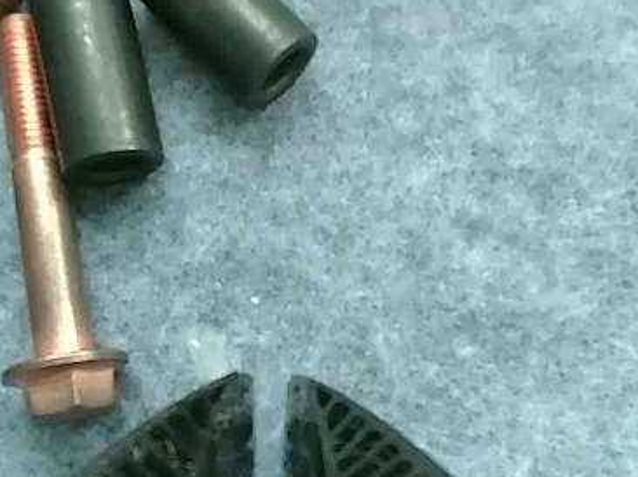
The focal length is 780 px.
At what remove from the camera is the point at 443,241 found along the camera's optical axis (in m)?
0.142

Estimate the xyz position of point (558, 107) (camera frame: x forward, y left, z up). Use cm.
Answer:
(14.5, -4.4, 2.4)

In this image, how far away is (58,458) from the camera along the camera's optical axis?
0.138 m

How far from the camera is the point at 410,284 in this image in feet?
0.461

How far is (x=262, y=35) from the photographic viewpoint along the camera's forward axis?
5.25 inches

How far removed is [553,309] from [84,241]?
85mm

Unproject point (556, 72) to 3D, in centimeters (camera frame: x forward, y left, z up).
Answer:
(14.6, -4.4, 3.1)

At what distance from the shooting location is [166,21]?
0.142 meters

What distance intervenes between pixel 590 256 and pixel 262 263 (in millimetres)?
59

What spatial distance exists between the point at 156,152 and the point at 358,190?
0.037 metres

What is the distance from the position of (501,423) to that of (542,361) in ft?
0.043

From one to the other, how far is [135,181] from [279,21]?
4.0cm

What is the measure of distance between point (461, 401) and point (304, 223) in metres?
0.042

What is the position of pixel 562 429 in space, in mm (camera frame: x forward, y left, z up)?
(136, -42, -33)

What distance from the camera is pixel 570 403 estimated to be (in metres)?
0.137

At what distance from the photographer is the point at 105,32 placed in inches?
5.36

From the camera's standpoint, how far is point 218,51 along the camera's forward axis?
137 millimetres

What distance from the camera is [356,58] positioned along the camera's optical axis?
14.8 centimetres
